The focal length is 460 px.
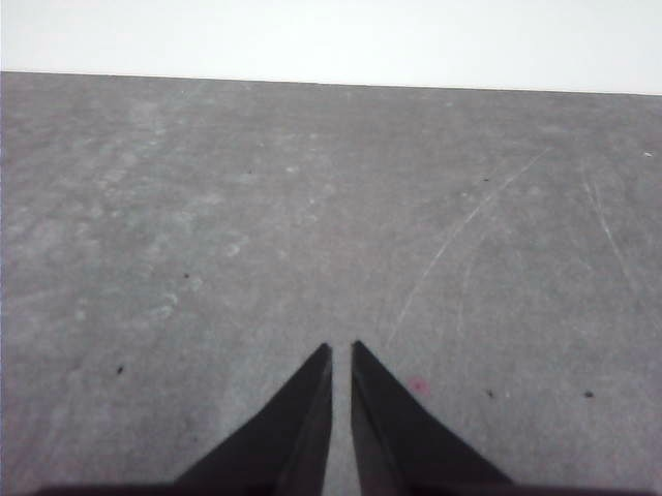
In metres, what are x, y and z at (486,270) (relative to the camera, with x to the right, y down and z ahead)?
(0.105, 0.017, 0.333)

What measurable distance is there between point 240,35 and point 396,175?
0.348 metres

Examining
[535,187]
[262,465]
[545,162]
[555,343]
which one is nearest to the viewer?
[262,465]

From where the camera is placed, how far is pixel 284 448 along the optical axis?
0.075 metres

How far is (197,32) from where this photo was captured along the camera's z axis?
64.1 centimetres

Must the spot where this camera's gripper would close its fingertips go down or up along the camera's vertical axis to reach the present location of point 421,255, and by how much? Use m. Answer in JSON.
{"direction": "up", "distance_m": 0.023}

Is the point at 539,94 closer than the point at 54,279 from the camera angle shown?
No

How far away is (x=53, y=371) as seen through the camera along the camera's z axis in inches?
9.76

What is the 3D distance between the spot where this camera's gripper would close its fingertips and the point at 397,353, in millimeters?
150

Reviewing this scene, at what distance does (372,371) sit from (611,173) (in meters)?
0.463

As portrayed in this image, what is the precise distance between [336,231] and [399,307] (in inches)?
3.74

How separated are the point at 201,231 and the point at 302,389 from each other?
0.287 m

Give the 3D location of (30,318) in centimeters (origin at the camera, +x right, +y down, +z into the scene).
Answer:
(-18.4, 4.3, 27.9)

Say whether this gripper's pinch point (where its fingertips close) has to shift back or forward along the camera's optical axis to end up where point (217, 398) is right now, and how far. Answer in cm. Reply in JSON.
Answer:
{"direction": "forward", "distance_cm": 11.6}

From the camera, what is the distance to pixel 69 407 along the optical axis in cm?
23.1

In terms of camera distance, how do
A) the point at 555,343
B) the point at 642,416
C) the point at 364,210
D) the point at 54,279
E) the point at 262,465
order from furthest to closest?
the point at 364,210 → the point at 54,279 → the point at 555,343 → the point at 642,416 → the point at 262,465

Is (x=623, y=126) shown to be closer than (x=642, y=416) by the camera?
No

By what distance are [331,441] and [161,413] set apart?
0.277ft

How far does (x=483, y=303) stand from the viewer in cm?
30.4

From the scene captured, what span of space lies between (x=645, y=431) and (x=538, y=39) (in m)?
0.557

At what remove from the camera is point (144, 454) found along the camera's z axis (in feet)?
0.699

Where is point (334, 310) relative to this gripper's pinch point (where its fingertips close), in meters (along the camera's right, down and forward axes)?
(-0.004, 0.011, 0.171)

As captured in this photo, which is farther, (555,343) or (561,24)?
(561,24)

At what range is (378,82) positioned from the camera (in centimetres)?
67.4

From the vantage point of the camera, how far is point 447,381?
9.91 inches

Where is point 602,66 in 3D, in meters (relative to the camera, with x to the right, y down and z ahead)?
(0.364, -0.249, 0.647)

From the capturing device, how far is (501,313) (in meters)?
0.297
